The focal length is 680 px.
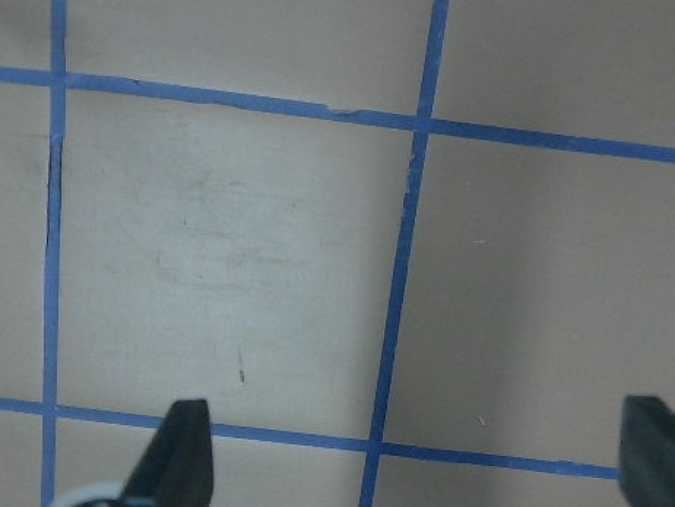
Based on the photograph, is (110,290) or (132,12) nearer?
(132,12)

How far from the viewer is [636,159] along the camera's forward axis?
0.45 meters

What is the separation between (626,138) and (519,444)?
23.3cm

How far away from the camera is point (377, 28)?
0.44 metres

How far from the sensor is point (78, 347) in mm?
498

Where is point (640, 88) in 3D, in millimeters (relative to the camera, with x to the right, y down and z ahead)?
(198, -108, 438)

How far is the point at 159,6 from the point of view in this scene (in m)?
0.44

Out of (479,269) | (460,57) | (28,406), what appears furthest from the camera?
(28,406)

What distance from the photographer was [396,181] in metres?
0.46

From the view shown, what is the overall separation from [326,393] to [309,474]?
0.220 ft

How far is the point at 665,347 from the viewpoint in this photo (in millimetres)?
480

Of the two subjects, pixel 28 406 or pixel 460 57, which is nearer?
pixel 460 57

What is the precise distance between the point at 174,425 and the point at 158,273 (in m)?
0.36

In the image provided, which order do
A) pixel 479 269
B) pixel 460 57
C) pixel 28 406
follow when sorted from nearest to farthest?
pixel 460 57 < pixel 479 269 < pixel 28 406

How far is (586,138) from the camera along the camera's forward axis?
447 mm

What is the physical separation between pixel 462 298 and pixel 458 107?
13.2 centimetres

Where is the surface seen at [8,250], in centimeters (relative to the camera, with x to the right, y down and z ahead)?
(-22.8, -0.2, 48.2)

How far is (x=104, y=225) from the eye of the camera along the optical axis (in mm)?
475

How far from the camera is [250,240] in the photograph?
1.553ft

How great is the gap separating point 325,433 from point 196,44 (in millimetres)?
287

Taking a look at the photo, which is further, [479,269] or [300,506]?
[300,506]

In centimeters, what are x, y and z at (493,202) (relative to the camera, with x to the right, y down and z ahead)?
(10.6, -3.5, 46.0)

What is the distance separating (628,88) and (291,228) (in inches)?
9.52
